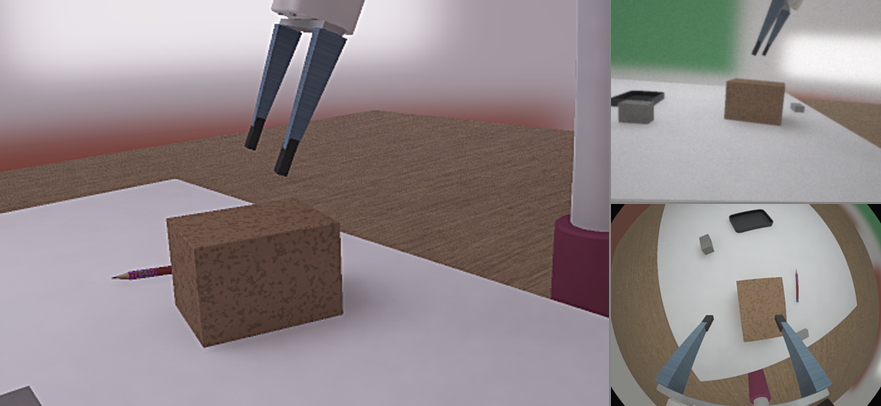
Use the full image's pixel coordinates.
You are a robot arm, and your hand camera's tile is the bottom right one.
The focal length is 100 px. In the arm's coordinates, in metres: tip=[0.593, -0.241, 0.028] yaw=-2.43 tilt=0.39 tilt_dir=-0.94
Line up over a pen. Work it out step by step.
Pen: pixel (797, 287)
Going straight down, the gripper lands at: (744, 312)
Error right in the picture ≈ 0.159 m
Error up in the picture ≈ 0.065 m
Picture right, in the arm's axes = (cos(yaw), sin(yaw)) = (cos(-2.43), sin(-2.43)) = (-0.757, -0.653)
Picture up, in the arm's axes = (-sin(yaw), cos(yaw)) = (0.653, -0.757)
Move = error right * picture right + error up * picture up = 0.159 * (-0.757, -0.653) + 0.065 * (0.653, -0.757) = (-0.078, -0.153) m
New position = tip + move = (0.593, -0.241) + (-0.078, -0.153) = (0.515, -0.394) m
Distance to move = sqrt((-0.078)^2 + (-0.153)^2) = 0.172 m
Lined up before the move (within 0.02 m)? 0.172 >= 0.02, so no
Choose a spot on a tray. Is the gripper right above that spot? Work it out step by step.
Tray: pixel (750, 220)
Going straight down, the gripper lands at: (744, 312)
Error right in the picture ≈ 0.025 m
Error up in the picture ≈ 0.312 m
Picture right, in the arm's axes = (cos(yaw), sin(yaw)) = (cos(-2.43), sin(-2.43)) = (-0.757, -0.653)
Picture up, in the arm's axes = (-sin(yaw), cos(yaw)) = (0.653, -0.757)
Move = error right * picture right + error up * picture up = 0.025 * (-0.757, -0.653) + 0.312 * (0.653, -0.757) = (0.185, -0.253) m
New position = tip + move = (0.593, -0.241) + (0.185, -0.253) = (0.778, -0.494) m
Distance to move = sqrt(0.185^2 + (-0.253)^2) = 0.313 m
Lined up (within 0.02 m)? 0.313 >= 0.02, so no
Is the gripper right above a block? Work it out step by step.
Block: pixel (803, 334)
Going straight down, the gripper lands at: (744, 312)
Error right in the picture ≈ 0.179 m
Error up in the picture ≈ -0.079 m
Picture right, in the arm's axes = (cos(yaw), sin(yaw)) = (cos(-2.43), sin(-2.43)) = (-0.757, -0.653)
Picture up, in the arm's axes = (-sin(yaw), cos(yaw)) = (0.653, -0.757)
Move = error right * picture right + error up * picture up = 0.179 * (-0.757, -0.653) + (-0.079) * (0.653, -0.757) = (-0.187, -0.057) m
New position = tip + move = (0.593, -0.241) + (-0.187, -0.057) = (0.406, -0.298) m
Distance to move = sqrt((-0.187)^2 + (-0.057)^2) = 0.195 m
Lined up (within 0.02 m)? 0.195 >= 0.02, so no
